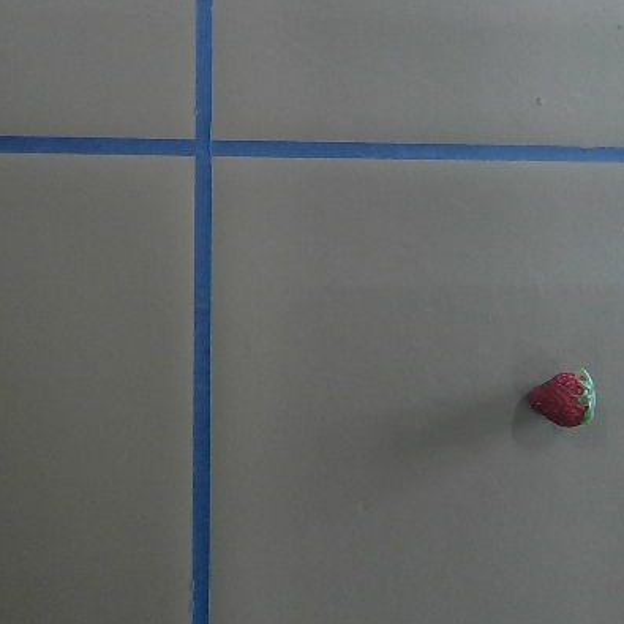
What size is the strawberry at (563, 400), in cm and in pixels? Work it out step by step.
Actual size ≈ 3.4 cm
Endpoints: (535, 408), (595, 393)
Size in pixels = √((595 - 535)² + (408 - 393)²) = 62 px
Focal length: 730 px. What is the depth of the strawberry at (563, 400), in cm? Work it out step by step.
Depth = focal length × actual size / size in pixels = 730 × 3.4 / 62 = 40.0 cm
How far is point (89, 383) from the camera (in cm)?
42.2
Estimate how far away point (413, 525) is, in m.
0.43
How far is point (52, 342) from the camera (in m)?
0.42
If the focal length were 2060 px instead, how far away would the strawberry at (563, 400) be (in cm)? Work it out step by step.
Depth = focal length × actual size / size in pixels = 2060 × 3.4 / 62 = 113.0 cm
